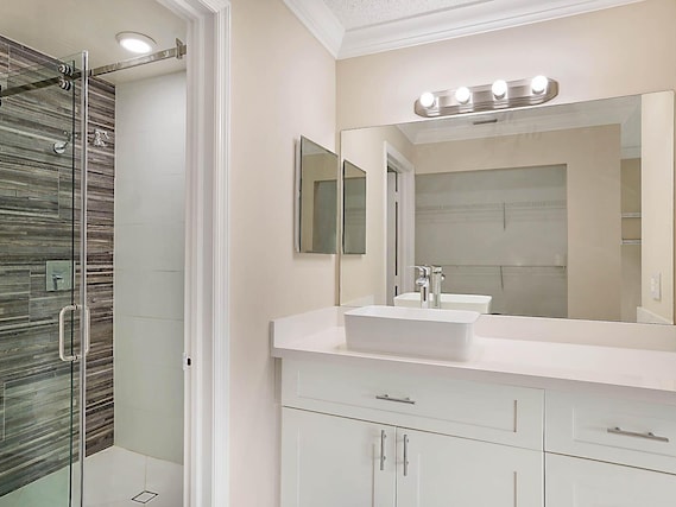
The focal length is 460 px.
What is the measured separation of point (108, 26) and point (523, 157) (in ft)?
6.54

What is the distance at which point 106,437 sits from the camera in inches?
104

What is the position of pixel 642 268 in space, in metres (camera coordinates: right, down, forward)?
(1.26, 0.06, 1.94)

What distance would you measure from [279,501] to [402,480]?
1.83 feet

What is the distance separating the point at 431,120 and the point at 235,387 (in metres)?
1.55

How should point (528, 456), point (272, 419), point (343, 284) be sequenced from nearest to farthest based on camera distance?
point (528, 456)
point (272, 419)
point (343, 284)

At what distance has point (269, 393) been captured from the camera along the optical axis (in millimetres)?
1855

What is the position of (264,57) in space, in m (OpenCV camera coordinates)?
(-0.29, -0.77, 1.79)

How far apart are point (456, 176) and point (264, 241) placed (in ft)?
3.42

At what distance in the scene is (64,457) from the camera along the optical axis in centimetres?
164

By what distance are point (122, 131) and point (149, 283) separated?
3.07 ft

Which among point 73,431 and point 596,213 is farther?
point 596,213

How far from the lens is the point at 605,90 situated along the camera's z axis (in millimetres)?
1988

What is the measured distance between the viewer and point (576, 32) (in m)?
2.03

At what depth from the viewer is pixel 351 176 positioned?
96.0 inches

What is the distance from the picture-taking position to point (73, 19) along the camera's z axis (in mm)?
1991

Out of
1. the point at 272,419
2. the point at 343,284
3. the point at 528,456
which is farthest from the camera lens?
the point at 343,284

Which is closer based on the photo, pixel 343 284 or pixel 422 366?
pixel 422 366

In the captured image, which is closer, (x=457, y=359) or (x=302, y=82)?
(x=457, y=359)

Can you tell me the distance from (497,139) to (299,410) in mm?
1517

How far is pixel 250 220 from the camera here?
170 centimetres

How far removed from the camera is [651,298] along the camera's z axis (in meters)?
1.92

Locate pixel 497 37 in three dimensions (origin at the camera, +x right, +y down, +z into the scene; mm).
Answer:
(740, -1007, 2153)
